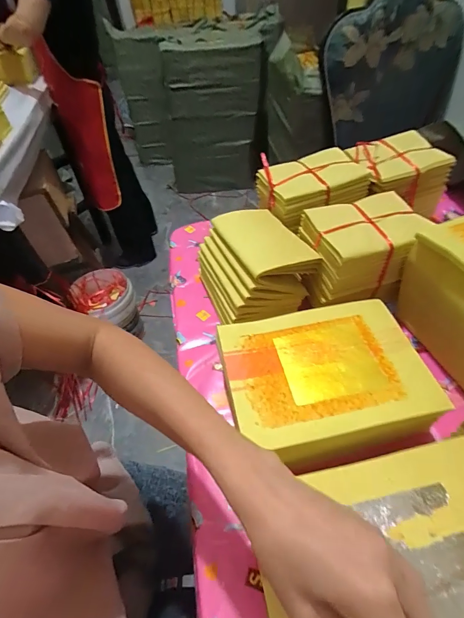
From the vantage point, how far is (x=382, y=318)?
420 mm

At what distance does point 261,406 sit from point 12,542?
227mm

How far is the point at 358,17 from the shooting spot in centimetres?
82.0

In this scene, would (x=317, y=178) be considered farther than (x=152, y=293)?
No

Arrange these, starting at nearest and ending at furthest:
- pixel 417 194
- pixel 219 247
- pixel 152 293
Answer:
1. pixel 219 247
2. pixel 417 194
3. pixel 152 293

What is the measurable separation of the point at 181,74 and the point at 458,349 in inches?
78.60

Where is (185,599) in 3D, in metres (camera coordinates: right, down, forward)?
(-0.069, 0.429, 0.489)

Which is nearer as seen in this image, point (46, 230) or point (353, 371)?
point (353, 371)

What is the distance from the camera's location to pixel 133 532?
1.392ft

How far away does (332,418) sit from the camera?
1.113 ft

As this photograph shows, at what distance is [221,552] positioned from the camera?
345 millimetres

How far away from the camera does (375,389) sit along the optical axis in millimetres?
359

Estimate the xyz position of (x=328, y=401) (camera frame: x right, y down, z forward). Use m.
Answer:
(0.103, 0.098, 0.351)

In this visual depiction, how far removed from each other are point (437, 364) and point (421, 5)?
0.947m

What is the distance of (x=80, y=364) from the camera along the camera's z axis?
328mm

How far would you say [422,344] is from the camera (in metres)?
0.487

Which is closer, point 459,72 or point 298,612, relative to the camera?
point 298,612

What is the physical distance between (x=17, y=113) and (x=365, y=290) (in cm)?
154.8

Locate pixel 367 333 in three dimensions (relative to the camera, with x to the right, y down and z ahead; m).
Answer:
(0.167, 0.030, 0.407)

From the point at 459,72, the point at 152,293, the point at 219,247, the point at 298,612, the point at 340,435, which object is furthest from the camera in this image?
the point at 152,293

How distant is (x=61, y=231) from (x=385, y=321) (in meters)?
1.236

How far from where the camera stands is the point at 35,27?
1152 mm

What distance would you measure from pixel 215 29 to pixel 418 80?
1260 millimetres
